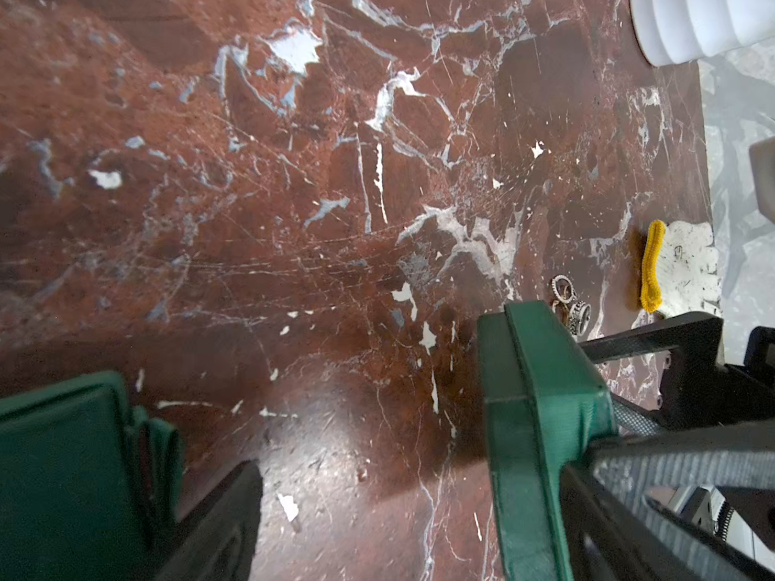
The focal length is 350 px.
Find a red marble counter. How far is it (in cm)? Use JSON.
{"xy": [293, 186], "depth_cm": 13.2}
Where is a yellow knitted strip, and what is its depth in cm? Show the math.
Location: (653, 268)
Opposite edges: (650, 312), (655, 220)
Apparent size = √((655 − 650)² + (312 − 220)²) = 92 px
Actual size ≈ 7.9 cm
Depth = focal length × actual size ÷ apparent size = 350 × 7.9 ÷ 92 = 30.1 cm
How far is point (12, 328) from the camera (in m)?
0.087
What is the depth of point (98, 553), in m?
0.093
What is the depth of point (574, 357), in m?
0.118
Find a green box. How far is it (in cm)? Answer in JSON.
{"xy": [539, 403], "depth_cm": 10.2}
